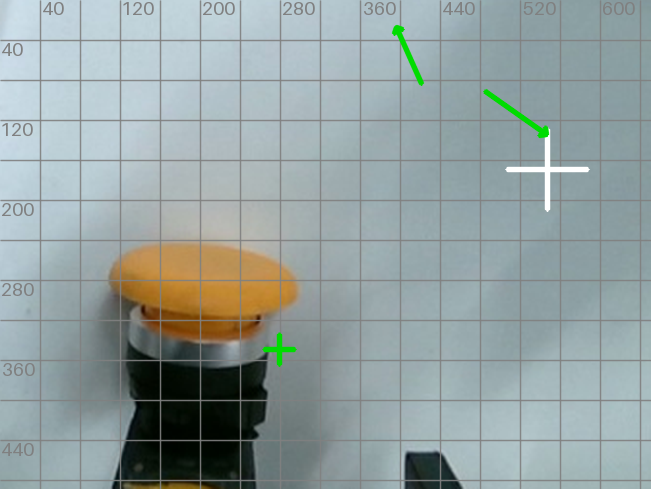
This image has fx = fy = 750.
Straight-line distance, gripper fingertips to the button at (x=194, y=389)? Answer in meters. 0.017 m
